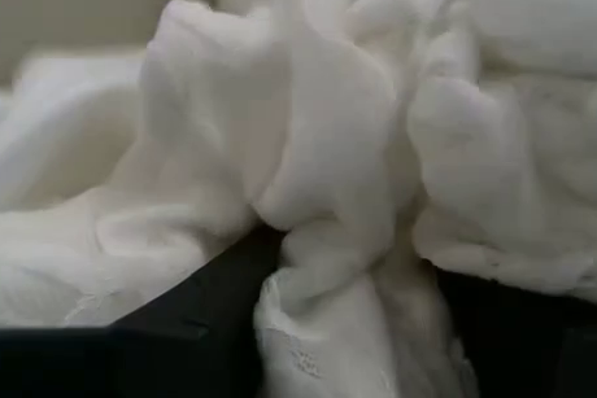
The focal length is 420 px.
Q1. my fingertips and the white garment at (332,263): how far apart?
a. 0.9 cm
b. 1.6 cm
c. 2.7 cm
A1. c.

